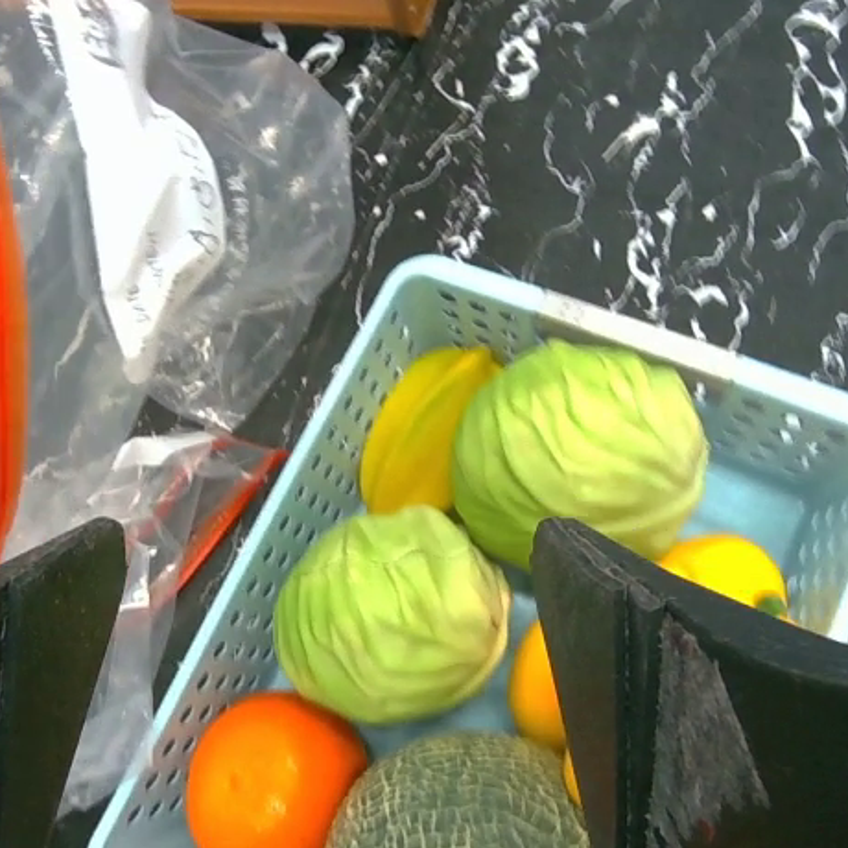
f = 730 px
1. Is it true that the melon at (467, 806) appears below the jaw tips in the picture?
yes
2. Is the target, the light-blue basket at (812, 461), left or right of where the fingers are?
right
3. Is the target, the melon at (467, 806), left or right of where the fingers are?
right
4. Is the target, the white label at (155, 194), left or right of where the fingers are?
left
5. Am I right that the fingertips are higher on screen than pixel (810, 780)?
yes
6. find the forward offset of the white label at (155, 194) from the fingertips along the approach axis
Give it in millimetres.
129
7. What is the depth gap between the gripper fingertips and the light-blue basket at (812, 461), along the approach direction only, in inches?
3.8
